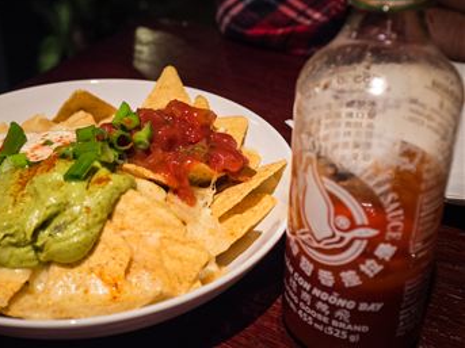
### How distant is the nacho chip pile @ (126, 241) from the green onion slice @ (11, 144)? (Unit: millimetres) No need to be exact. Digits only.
111

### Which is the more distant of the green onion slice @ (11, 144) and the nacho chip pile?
green onion slice

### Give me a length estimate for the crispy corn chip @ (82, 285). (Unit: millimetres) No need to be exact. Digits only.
62

